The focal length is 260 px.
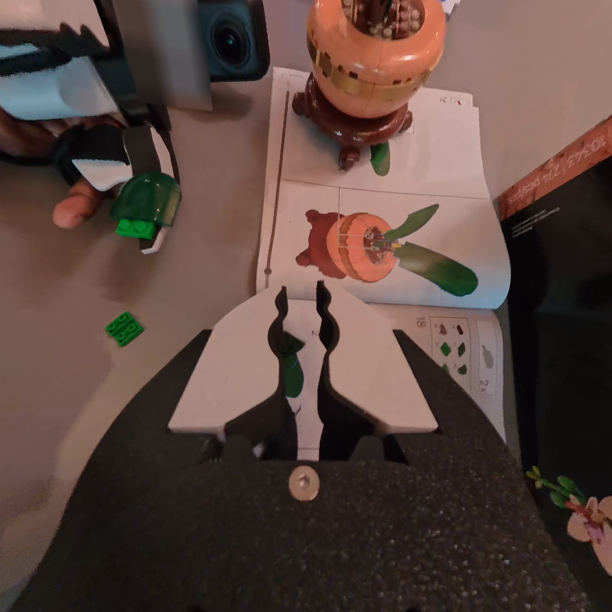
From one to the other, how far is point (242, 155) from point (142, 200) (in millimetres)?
103

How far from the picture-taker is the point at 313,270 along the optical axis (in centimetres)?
17.5

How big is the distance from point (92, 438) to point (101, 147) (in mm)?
170

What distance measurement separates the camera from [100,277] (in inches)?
6.83

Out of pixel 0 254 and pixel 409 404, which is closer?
pixel 409 404

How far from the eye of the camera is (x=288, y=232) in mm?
186

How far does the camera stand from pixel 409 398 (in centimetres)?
7.0

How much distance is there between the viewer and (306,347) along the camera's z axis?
17.6 cm

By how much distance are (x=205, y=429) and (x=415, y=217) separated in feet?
0.644

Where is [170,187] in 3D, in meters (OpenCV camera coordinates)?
(-0.071, -0.062, 0.134)

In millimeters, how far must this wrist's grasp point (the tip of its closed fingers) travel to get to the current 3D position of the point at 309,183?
102

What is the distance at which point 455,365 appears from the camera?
0.182 m

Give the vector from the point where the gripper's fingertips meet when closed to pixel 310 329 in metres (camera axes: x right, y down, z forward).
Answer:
(0.004, 0.027, 0.035)

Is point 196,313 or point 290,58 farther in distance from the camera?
point 290,58

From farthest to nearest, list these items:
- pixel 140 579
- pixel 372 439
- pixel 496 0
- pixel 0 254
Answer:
pixel 496 0
pixel 0 254
pixel 372 439
pixel 140 579

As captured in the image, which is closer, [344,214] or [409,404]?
[409,404]

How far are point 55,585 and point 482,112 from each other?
1.138 ft

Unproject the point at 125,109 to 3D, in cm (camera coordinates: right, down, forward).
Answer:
(-10.7, -11.6, 15.1)

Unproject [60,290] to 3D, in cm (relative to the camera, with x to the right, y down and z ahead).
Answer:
(-16.2, -1.0, 16.9)

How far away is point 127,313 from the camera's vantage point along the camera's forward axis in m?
0.168

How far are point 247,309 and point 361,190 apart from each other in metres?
0.151

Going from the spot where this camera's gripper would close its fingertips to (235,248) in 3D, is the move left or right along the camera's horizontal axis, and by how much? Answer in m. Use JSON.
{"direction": "left", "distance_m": 0.050}

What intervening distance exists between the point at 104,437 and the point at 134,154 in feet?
0.500

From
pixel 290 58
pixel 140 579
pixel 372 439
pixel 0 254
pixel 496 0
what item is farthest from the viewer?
pixel 496 0

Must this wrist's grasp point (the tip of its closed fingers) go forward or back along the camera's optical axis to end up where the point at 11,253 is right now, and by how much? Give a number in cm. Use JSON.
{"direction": "forward", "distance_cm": 2.8}

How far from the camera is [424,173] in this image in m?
0.211

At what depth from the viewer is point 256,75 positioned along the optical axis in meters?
0.182
